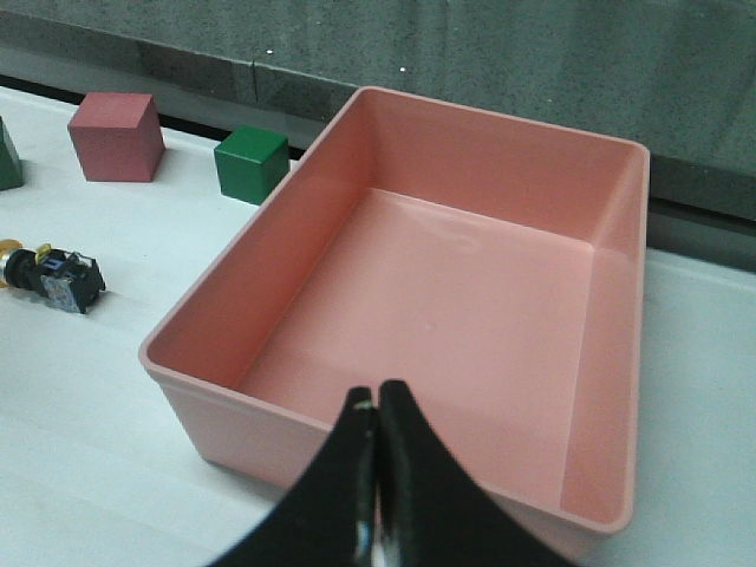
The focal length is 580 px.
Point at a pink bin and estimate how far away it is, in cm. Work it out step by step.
Pixel: (226, 415)
Opposite edges: (219, 257), (639, 359)
Apparent size = √((639 − 219)² + (359 − 257)²) = 432 px
Physical size ≈ 23.7 cm
Distance = focal length × physical size ÷ apparent size = 580 × 23.7 ÷ 432 = 31.8 cm
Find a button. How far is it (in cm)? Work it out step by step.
Pixel: (53, 273)
Opposite edges: (43, 298), (57, 248)
Apparent size = √((57 − 43)² + (298 − 248)²) = 52 px
Physical size ≈ 3.8 cm
Distance = focal length × physical size ÷ apparent size = 580 × 3.8 ÷ 52 = 42.4 cm
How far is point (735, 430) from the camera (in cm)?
39.4
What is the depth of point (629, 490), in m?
0.251
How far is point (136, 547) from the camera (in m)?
0.321
